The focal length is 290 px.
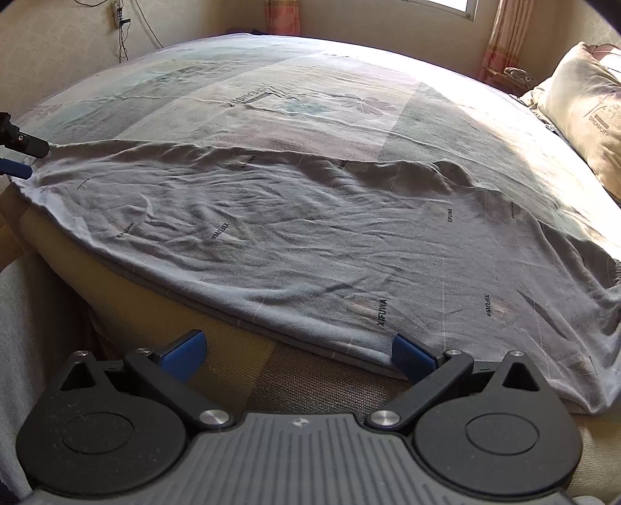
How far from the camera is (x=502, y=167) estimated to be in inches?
12.56

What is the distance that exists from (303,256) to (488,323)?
134 millimetres

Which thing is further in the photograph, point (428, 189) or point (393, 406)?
point (428, 189)

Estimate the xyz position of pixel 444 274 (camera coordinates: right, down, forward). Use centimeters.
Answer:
(10.0, 0.6, 18.5)

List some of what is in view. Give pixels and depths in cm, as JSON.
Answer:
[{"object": "bed", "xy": [295, 74], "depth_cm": 51.4}, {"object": "grey garment", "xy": [311, 233], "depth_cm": 20.3}]

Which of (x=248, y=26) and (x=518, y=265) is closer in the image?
(x=518, y=265)

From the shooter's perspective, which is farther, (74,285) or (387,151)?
(387,151)

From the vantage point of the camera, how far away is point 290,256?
189 millimetres

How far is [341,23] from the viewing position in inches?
71.12

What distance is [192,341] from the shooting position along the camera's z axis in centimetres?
11.4

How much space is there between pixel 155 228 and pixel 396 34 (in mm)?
2589

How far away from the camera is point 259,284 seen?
0.174 metres

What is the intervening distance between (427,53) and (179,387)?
2662 millimetres

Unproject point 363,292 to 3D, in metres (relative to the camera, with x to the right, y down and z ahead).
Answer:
(0.038, 0.015, 0.173)

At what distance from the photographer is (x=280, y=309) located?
0.531 feet

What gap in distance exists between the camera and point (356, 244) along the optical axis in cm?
19.9

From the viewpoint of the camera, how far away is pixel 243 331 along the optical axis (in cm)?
15.9

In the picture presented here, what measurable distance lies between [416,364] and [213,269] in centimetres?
13.2
